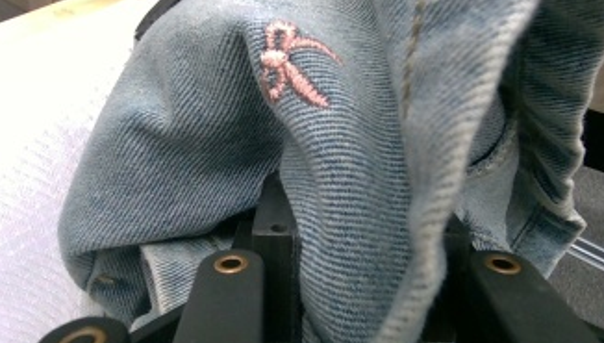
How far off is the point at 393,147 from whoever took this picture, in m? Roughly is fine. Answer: 0.08
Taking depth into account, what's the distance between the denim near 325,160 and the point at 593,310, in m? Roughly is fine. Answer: 1.36
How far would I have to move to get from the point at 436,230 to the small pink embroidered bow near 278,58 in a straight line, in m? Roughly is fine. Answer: 0.04
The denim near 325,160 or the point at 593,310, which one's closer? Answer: denim near 325,160
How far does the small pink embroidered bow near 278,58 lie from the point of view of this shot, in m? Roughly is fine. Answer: 0.08
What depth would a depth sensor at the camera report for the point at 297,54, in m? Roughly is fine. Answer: 0.08
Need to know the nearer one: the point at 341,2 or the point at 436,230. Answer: point at 436,230
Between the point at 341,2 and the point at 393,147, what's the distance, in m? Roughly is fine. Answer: 0.03
